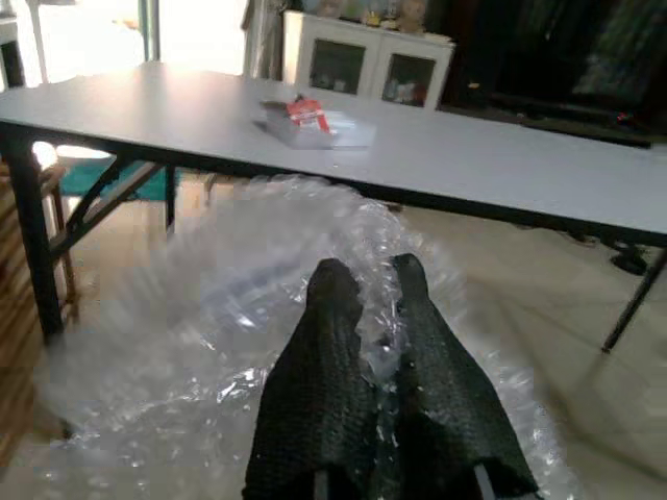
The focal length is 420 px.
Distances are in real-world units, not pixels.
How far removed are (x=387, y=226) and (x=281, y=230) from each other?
33 millimetres

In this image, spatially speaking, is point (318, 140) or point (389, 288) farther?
point (318, 140)

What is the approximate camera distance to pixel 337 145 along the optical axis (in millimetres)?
620

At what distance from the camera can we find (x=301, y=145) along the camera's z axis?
59.5 cm

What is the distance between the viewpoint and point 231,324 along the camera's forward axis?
0.113 metres

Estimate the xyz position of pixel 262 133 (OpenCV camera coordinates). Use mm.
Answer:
(-105, -169, 628)

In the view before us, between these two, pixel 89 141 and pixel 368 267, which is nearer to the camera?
pixel 368 267

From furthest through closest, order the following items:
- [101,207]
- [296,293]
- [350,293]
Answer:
[101,207] > [296,293] > [350,293]

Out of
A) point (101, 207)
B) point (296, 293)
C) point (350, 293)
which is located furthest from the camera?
point (101, 207)

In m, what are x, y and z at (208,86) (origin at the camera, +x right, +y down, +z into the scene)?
(-0.262, -0.339, 0.889)

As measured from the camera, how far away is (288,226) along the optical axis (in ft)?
0.421

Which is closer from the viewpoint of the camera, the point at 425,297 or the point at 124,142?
the point at 425,297

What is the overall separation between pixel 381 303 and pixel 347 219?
4.5 centimetres

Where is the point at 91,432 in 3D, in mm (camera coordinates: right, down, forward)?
(-56, 43, 98)

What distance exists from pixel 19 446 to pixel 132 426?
3.335ft

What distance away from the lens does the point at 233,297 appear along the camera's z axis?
0.119m

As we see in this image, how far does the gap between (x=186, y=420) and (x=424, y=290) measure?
6.3 centimetres

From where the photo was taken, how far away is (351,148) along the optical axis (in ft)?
2.112

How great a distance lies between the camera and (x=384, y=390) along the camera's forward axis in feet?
0.216

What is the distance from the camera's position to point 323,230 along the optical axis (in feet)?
0.396

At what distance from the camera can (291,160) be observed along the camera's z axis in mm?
544

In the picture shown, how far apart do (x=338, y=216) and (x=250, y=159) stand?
42.4 cm
